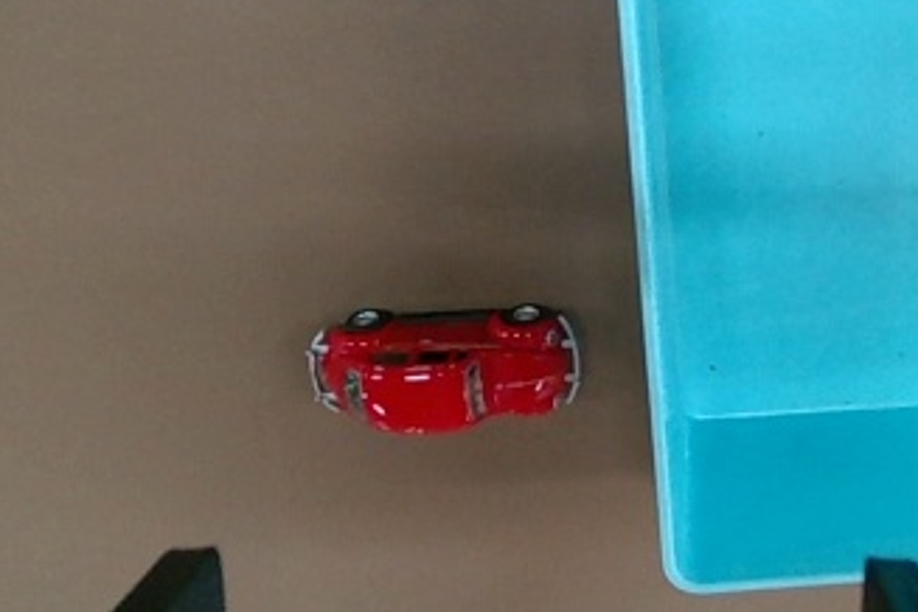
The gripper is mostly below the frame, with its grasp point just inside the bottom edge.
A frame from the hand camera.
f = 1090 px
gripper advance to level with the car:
0.283 m
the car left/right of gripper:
Left
